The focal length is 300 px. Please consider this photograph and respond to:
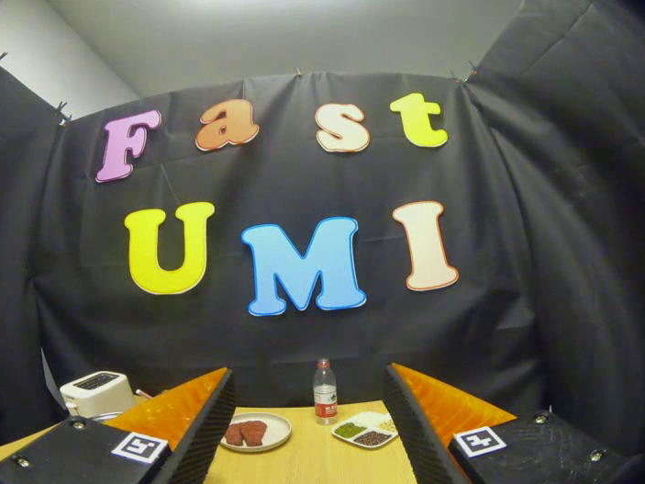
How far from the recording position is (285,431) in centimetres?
60.1

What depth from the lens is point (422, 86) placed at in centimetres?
106.7

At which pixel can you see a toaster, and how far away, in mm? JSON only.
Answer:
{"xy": [95, 391], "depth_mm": 459}

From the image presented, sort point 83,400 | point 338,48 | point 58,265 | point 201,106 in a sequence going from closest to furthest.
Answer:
point 83,400
point 58,265
point 201,106
point 338,48

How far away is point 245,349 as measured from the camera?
2.680 ft

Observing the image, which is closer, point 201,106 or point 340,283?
point 340,283

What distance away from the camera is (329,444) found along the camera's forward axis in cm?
54.4

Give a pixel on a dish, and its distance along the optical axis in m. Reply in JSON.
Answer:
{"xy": [365, 433], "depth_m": 0.567}

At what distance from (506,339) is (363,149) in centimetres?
85.9

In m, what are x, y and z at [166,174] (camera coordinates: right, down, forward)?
(-0.554, -0.282, 0.925)

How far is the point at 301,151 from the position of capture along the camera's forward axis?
0.956 meters

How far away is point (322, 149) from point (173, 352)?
0.911 metres

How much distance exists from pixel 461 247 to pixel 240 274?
0.702 m

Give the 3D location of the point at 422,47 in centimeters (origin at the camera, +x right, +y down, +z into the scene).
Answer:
(83.5, -176.5, 176.5)

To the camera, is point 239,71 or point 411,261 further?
point 239,71

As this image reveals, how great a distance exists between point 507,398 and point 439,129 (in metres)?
1.114

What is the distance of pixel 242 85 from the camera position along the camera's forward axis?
105.0cm

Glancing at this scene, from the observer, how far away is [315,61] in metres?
2.007

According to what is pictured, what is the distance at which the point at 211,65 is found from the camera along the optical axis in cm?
194.2

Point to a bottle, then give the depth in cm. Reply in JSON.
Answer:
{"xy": [325, 391], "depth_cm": 66.8}
